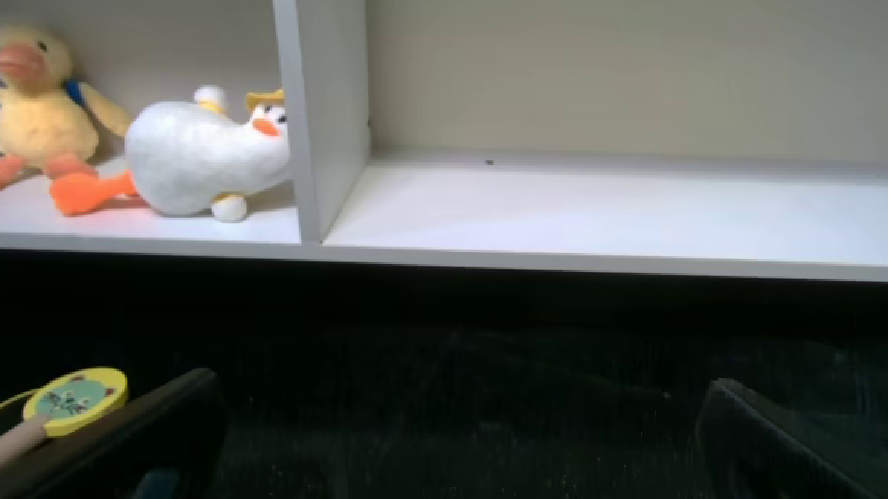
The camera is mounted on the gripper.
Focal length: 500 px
[request] Left or right: in which direction does the white plush duck at (206, 160) need to move to be horizontally centred, with the camera kept still?
[reply] Right
[request] Horizontally, relative to the yellow plush duck at (46, 138), is the white plush duck at (206, 160) left or right in the picture?
[reply] Right
